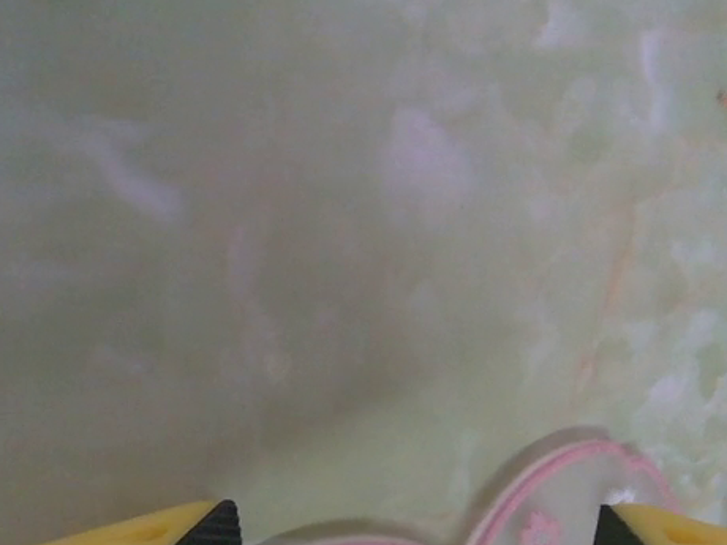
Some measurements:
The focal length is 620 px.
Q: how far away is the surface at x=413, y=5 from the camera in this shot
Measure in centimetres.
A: 11.8 centimetres
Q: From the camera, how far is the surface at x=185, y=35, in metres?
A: 0.100 metres
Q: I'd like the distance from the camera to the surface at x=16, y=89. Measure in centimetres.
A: 9.0 centimetres
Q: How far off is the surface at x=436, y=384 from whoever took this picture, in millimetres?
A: 114 millimetres
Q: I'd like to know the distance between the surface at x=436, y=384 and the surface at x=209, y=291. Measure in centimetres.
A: 4.5 centimetres
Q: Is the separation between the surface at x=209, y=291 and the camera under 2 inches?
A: No
